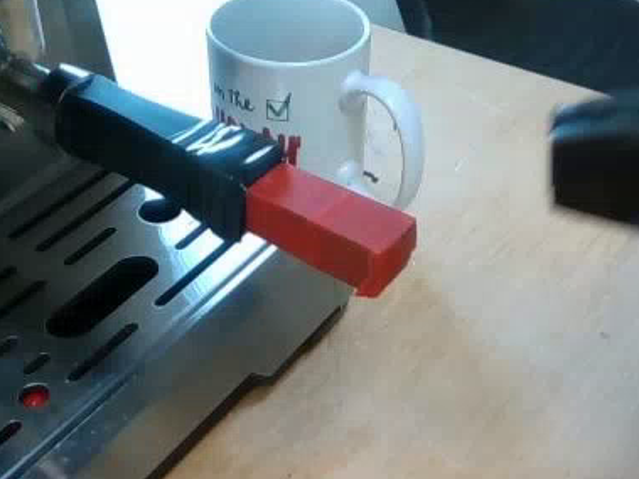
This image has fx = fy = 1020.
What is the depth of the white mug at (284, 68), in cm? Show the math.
Physical size ≈ 10.9 cm
Endpoints: (207, 37), (420, 123)
Apparent size = √((420 - 207)² + (123 - 37)²) = 230 px
Depth = focal length × physical size / apparent size = 1020 × 10.9 / 230 = 48.3 cm
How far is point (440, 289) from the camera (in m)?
0.507
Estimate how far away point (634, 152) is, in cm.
23.7
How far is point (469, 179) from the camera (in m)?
0.578
